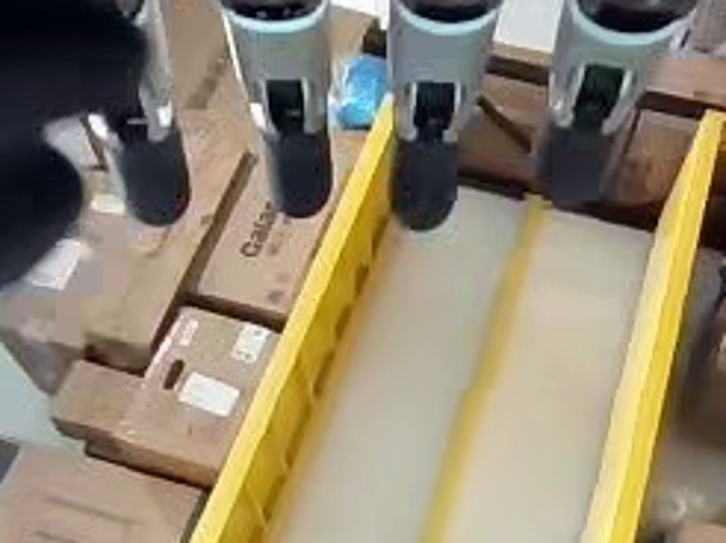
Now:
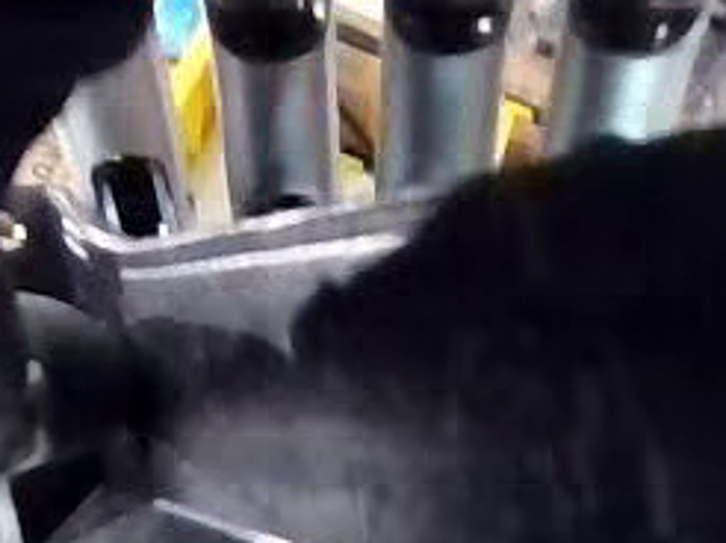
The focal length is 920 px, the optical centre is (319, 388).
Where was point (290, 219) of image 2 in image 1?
moved
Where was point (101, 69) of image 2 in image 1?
on the gripper
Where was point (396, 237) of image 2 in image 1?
moved
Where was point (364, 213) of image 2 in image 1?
moved
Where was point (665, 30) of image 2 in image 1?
on the gripper
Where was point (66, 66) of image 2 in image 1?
on the gripper
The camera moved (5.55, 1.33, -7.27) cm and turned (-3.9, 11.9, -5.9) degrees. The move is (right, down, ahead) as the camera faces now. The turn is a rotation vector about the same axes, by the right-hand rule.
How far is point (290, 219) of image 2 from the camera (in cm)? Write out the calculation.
In image 1: it moved, so can't triangulate
Depth ≈ 8.9 cm
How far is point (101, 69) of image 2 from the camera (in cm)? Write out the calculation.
In image 1: it moves with the camera, so can't triangulate
Depth ≈ 6.8 cm
